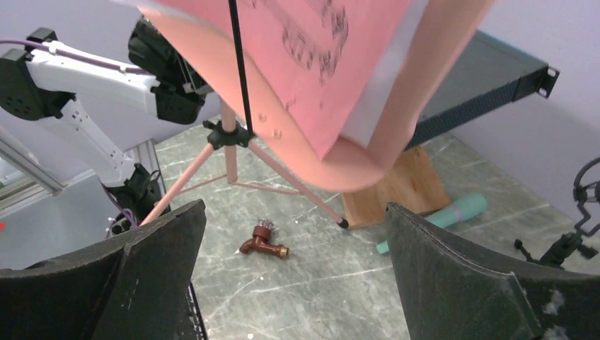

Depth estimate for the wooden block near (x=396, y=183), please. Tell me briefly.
The camera sees the wooden block near (x=396, y=183) at a depth of 0.698 m.
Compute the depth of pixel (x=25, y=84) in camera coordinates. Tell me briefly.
Pixel (x=25, y=84) sits 0.451 m from the camera.
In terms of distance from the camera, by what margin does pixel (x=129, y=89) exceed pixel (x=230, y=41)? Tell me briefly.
Relative to pixel (x=230, y=41), pixel (x=129, y=89) is further back by 0.277 m.
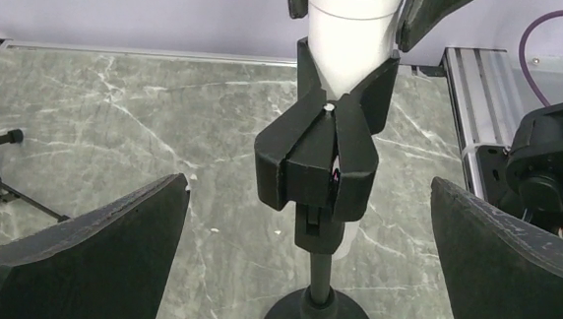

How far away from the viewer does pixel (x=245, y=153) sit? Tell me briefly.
Along the camera's viewing axis, pixel (x=245, y=153) is 0.523 m out.
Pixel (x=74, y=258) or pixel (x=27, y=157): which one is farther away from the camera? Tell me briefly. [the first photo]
Comparing pixel (x=74, y=258) with pixel (x=27, y=157), the object at greater depth is pixel (x=27, y=157).
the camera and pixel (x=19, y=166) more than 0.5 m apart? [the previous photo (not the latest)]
yes
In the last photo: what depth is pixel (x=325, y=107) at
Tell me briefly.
From where the picture was taken, pixel (x=325, y=107) is about 0.156 m away.
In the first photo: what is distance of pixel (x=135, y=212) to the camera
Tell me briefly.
From the lens, pixel (x=135, y=212) is about 0.726 m away.
